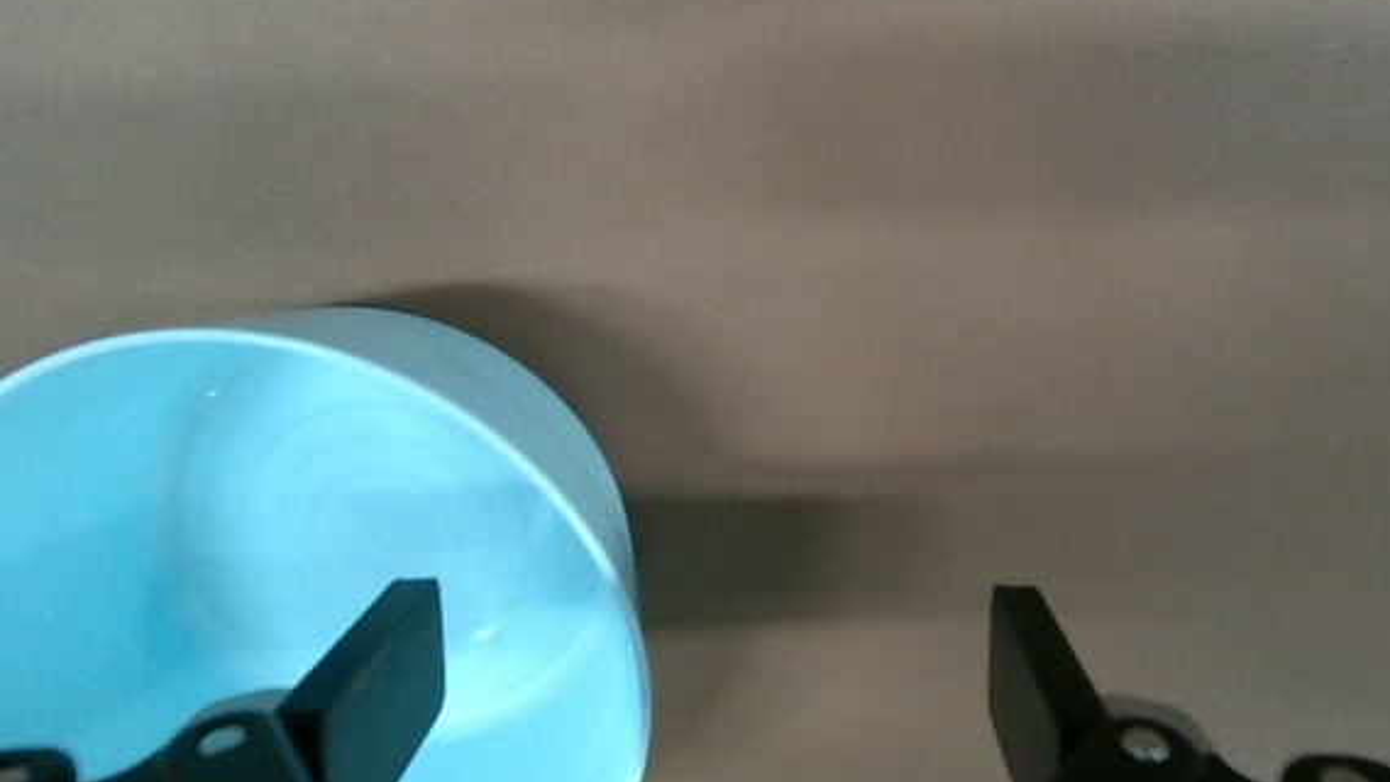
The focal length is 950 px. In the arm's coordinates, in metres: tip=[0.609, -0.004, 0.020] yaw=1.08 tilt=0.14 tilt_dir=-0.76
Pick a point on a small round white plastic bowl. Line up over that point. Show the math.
Small round white plastic bowl: pixel (221, 489)
Going straight down, the gripper lands at: (736, 534)
Gap right in the image ≈ -0.100 m
Gap up in the image ≈ 0.013 m
Image right, in the arm's axes = (cos(yaw), sin(yaw)) = (cos(1.08), sin(1.08)) = (0.471, 0.882)
Image up, in the arm's axes = (-sin(yaw), cos(yaw)) = (-0.882, 0.471)
Move = gap right × image right + gap up × image up = -0.100 × (0.471, 0.882) + 0.013 × (-0.882, 0.471) = (-0.059, -0.082) m
Goal = tip + move = (0.609, -0.004) + (-0.059, -0.082) = (0.550, -0.086) m
Distance to move = √((-0.059)² + (-0.082)²) = 0.101 m
Lined up before the move (within 0.02 m)? 0.101 ≥ 0.02, so no
